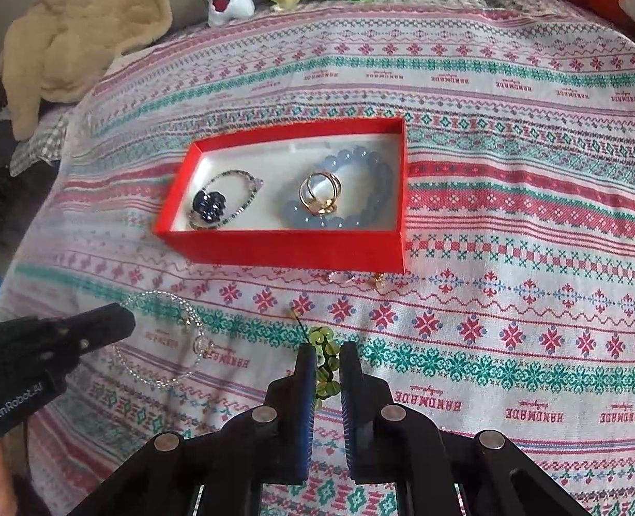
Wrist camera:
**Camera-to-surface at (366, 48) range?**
322 millimetres

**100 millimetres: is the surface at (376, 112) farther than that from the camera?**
Yes

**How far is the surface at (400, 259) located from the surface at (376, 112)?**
164 millimetres

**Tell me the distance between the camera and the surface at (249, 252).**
228 millimetres

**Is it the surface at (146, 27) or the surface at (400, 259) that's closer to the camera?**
The surface at (400, 259)

